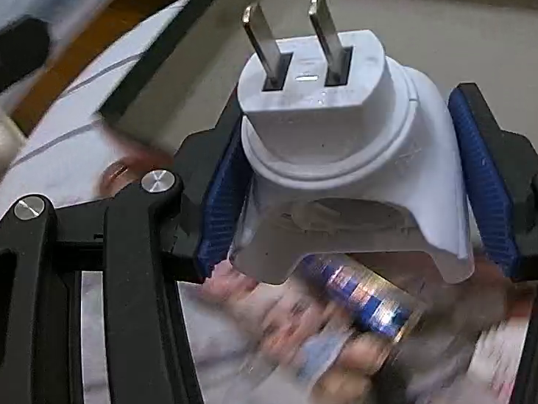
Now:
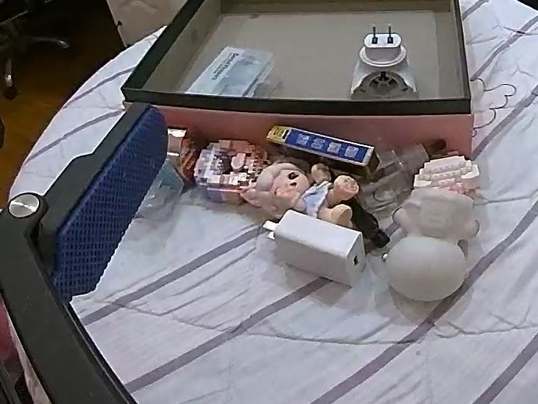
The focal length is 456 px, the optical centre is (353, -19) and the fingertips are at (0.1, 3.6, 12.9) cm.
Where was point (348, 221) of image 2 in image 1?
[360, 403]
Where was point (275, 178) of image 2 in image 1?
[269, 310]
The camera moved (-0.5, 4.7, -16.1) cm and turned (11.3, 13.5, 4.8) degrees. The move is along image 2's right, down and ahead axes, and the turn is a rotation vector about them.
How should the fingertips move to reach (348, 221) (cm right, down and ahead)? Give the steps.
Same point in image 1: (360, 403)
Lens distortion: too large to triangulate
Estimated depth ≈ 25.3 cm
Right of the camera ≈ -0.3 cm
Down from the camera ≈ 14.8 cm
From the fingertips = (right, down, depth) - fingertips = (-0.3, 14.8, 25.3) - (0.1, 3.6, 12.9) = (-0.4, 11.2, 12.4) cm
Between the fingers? no
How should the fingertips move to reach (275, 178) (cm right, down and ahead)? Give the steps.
Same point in image 1: (269, 310)
Lens distortion: too large to triangulate
Estimated depth ≈ 28.3 cm
Right of the camera ≈ -5.3 cm
Down from the camera ≈ 13.2 cm
From the fingertips = (right, down, depth) - fingertips = (-5.3, 13.2, 28.3) - (0.1, 3.6, 12.9) = (-5.4, 9.6, 15.4) cm
Between the fingers? no
